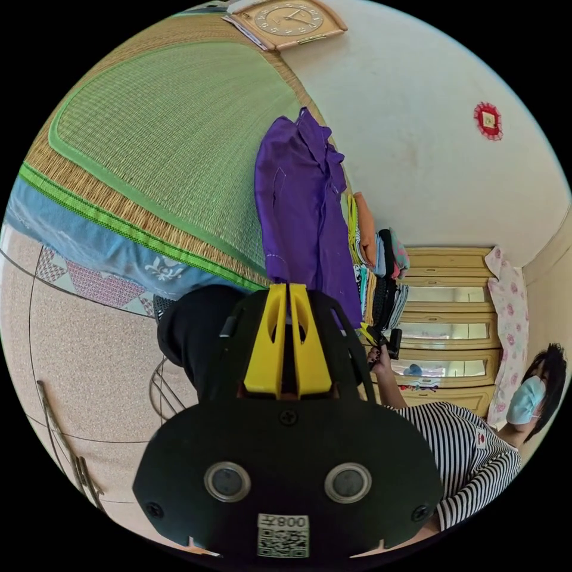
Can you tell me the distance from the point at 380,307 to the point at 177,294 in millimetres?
1283

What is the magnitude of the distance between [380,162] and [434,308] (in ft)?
4.581

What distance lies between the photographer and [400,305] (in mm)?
1104

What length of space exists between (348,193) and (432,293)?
130.7cm

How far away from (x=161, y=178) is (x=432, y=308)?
1.978m

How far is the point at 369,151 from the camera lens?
732 mm

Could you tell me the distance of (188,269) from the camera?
19.6cm

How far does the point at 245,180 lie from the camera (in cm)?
25.0

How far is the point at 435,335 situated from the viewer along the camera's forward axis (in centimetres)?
120.4

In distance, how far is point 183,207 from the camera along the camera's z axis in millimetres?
168

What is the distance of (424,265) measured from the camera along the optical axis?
4.556 feet

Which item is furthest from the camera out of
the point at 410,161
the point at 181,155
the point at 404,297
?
the point at 404,297

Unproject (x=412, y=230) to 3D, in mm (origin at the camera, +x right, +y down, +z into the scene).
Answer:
(1236, -589, 1316)

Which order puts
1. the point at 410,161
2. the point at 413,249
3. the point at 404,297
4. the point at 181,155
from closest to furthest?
the point at 181,155
the point at 410,161
the point at 404,297
the point at 413,249

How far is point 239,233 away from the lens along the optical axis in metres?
0.240

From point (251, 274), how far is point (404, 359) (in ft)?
5.743

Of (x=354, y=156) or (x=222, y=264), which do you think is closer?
(x=222, y=264)

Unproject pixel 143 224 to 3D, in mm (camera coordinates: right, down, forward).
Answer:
(-152, -70, 129)

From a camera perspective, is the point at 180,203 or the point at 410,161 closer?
the point at 180,203

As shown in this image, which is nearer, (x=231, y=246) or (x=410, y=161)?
(x=231, y=246)

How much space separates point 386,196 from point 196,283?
1420 millimetres

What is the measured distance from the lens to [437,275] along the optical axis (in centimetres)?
129.2

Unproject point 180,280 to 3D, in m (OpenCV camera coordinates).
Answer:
(-0.154, -0.014, 0.214)
